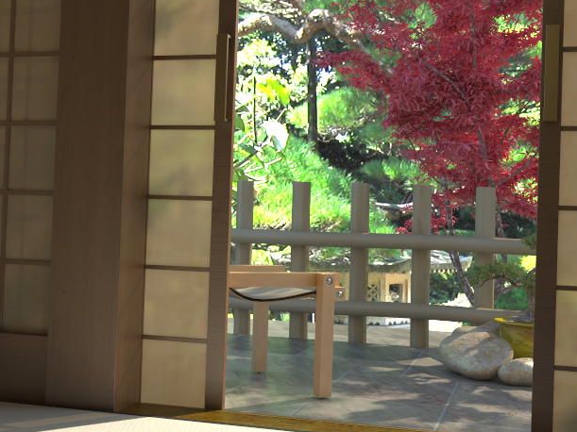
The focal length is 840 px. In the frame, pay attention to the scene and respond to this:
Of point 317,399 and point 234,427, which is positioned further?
point 317,399

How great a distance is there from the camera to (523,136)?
6233 mm

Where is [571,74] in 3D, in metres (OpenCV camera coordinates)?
(0.89, -0.44, 2.61)

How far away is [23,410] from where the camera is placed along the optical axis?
2759 mm

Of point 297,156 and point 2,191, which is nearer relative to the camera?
point 2,191

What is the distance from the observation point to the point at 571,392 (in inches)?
102

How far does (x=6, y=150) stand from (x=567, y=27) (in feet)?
6.49

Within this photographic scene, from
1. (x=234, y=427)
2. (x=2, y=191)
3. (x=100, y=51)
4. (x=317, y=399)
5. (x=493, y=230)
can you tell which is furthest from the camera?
(x=493, y=230)

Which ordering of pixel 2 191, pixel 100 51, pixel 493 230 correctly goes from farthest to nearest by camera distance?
pixel 493 230 → pixel 2 191 → pixel 100 51

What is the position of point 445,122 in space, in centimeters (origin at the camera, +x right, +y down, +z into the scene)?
(111, -67, 592)

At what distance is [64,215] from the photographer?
2871mm

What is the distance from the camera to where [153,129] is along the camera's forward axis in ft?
9.86

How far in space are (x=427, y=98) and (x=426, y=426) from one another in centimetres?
302

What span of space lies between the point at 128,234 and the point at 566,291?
1447 mm

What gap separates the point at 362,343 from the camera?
5328 millimetres

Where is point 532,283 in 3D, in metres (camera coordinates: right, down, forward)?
(1.26, 0.35, 4.31)

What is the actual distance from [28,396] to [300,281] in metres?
1.22

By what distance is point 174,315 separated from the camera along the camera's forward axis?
2.97 meters

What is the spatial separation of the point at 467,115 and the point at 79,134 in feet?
10.5

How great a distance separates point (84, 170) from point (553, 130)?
155cm

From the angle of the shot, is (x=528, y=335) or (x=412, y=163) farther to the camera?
(x=412, y=163)

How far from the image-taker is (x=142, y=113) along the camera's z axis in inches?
116

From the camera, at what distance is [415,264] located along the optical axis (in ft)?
17.4
